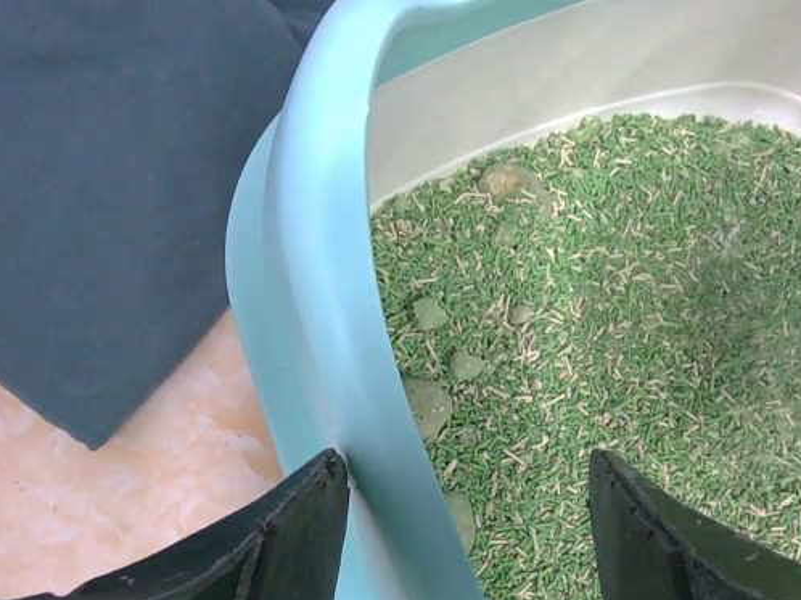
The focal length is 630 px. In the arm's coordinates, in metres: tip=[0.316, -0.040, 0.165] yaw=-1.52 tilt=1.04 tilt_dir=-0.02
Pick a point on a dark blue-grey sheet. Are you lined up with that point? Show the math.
Dark blue-grey sheet: pixel (105, 121)
Spot straight below the gripper: (439, 477)
Offset right in the picture ≈ -0.142 m
Offset up in the picture ≈ 0.145 m
Picture right, in the arm's axes = (cos(yaw), sin(yaw)) = (cos(-1.52), sin(-1.52)) = (0.051, -0.999)
Picture up, in the arm's axes = (-sin(yaw), cos(yaw)) = (0.999, 0.051)
Move = offset right × picture right + offset up × picture up = -0.142 × (0.051, -0.999) + 0.145 × (0.999, 0.051) = (0.138, 0.149) m
Goal = tip + move = (0.316, -0.040) + (0.138, 0.149) = (0.454, 0.109) m
Length of the move = √(0.138² + 0.149²) = 0.203 m
Lined up (within 0.02 m)? 0.203 ≥ 0.02, so no
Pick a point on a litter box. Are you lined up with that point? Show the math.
Litter box: pixel (409, 87)
Spot straight below the gripper: (439, 477)
Offset right in the picture ≈ -0.016 m
Offset up in the picture ≈ 0.143 m
Picture right, in the arm's axes = (cos(yaw), sin(yaw)) = (cos(-1.52), sin(-1.52)) = (0.051, -0.999)
Picture up, in the arm's axes = (-sin(yaw), cos(yaw)) = (0.999, 0.051)
Move = offset right × picture right + offset up × picture up = -0.016 × (0.051, -0.999) + 0.143 × (0.999, 0.051) = (0.142, 0.023) m
Goal = tip + move = (0.316, -0.040) + (0.142, 0.023) = (0.458, -0.017) m
Length of the move = √(0.142² + 0.023²) = 0.144 m
Lined up (within 0.02 m)? 0.144 ≥ 0.02, so no
